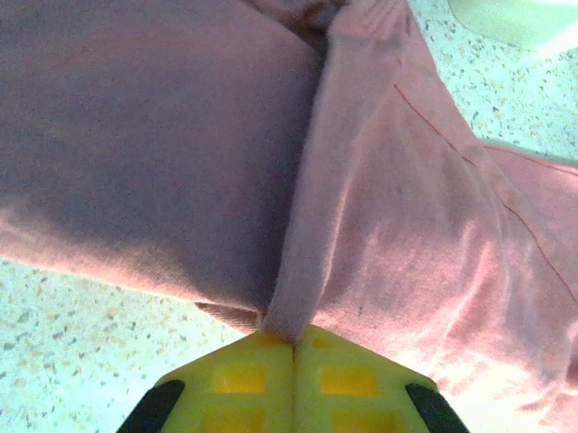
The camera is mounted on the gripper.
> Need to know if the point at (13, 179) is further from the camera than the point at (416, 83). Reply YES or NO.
NO.
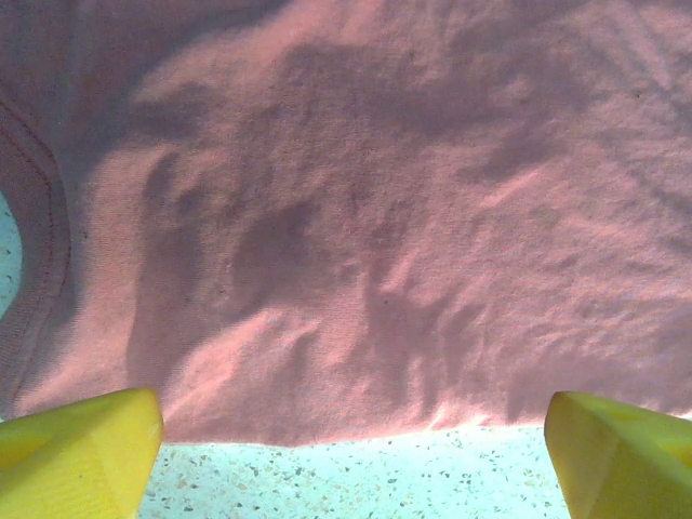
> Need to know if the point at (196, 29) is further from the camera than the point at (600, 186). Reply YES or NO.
NO.
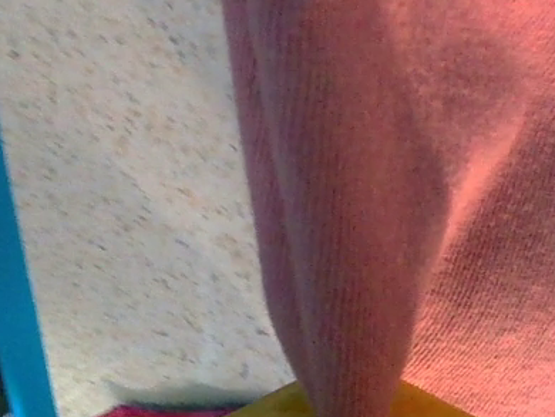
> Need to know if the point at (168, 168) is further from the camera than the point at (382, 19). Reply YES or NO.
YES.
